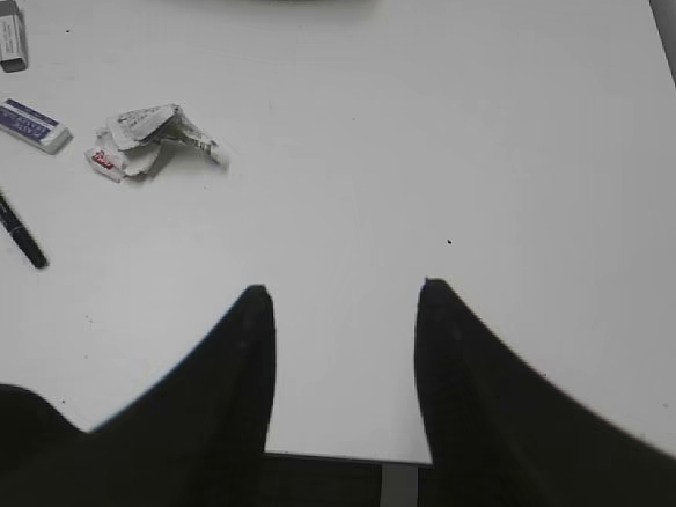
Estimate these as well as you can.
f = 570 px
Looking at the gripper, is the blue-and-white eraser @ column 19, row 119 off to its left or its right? Left.
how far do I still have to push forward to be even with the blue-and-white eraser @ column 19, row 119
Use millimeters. About 271 mm.
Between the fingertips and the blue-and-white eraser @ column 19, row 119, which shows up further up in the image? The blue-and-white eraser @ column 19, row 119.
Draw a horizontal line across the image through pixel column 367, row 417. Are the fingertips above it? Yes.
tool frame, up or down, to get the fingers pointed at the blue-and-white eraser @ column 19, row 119 Down.
